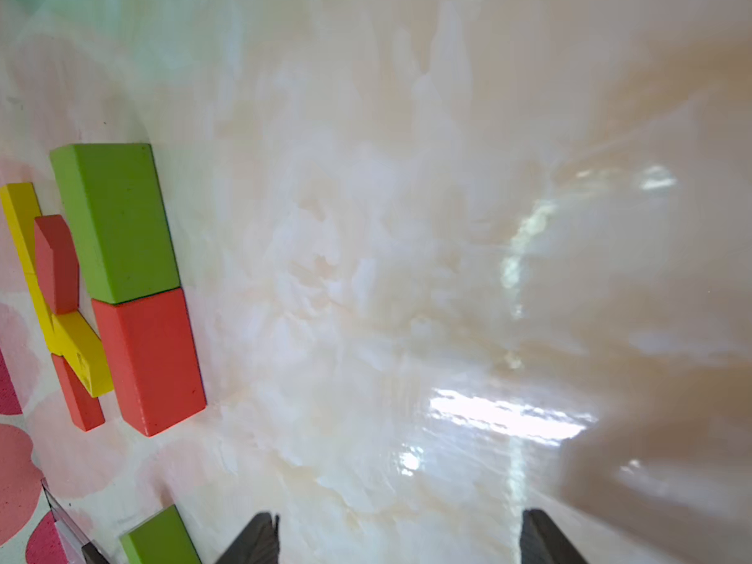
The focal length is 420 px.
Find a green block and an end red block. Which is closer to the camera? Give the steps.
Green block: pixel (104, 175), depth ≈ 17.0 cm
End red block: pixel (84, 422), depth ≈ 32.9 cm
Comparison: 17.0 < 32.9
Closer to the camera: green block
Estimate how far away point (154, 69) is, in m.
0.17
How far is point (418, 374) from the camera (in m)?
0.12
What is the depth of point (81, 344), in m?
0.29
